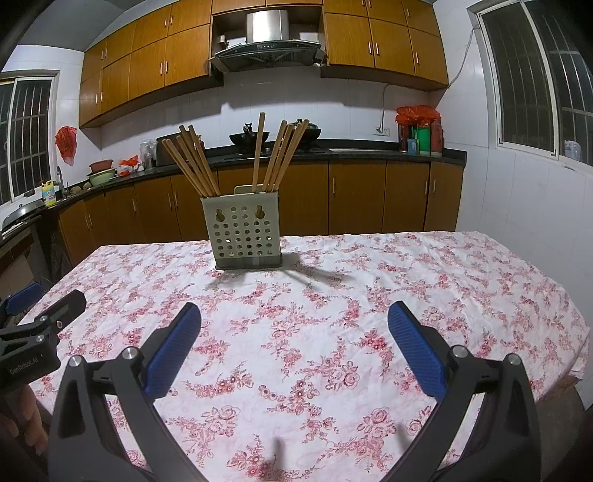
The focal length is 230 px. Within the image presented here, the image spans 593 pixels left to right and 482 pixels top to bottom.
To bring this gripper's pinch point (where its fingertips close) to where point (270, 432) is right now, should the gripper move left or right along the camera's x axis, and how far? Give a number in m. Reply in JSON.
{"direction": "left", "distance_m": 0.024}

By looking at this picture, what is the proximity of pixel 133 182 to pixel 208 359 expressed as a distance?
5.975ft

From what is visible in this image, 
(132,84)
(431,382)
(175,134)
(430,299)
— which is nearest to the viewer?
(431,382)

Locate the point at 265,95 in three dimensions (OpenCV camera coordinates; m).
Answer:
(-0.268, -1.324, 1.737)

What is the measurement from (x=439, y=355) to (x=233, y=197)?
0.36 m

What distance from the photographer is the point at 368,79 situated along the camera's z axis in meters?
1.62

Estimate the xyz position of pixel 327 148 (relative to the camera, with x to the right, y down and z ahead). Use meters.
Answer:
(0.295, -0.848, 1.934)

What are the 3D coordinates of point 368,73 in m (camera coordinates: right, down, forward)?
(0.619, -1.418, 1.455)

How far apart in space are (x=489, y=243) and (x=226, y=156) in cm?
189.3

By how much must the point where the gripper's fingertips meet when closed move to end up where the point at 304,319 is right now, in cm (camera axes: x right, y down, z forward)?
(1.1, 6.9, 17.0)

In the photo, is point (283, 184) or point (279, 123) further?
point (279, 123)

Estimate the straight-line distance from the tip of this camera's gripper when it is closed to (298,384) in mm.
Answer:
136

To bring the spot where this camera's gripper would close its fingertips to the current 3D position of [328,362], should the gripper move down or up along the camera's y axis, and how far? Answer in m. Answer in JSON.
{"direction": "down", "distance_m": 0.099}

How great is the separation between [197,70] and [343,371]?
2021 millimetres

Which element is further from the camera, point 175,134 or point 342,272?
point 175,134

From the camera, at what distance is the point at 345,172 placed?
1.49 metres

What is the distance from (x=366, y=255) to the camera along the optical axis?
461 mm

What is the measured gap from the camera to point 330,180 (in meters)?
1.51

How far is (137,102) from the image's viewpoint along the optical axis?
57.69 inches

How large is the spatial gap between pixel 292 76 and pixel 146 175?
1.52 meters

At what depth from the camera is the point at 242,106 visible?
177.5 centimetres

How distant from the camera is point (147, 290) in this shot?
1.166 feet

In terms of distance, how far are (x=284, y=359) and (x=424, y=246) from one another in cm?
42.9

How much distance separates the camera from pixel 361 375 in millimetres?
210

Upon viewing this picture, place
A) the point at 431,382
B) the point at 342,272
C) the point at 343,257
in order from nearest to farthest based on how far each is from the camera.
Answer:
the point at 431,382 < the point at 342,272 < the point at 343,257

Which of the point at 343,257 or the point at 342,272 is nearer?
the point at 342,272

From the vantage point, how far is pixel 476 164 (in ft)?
4.24
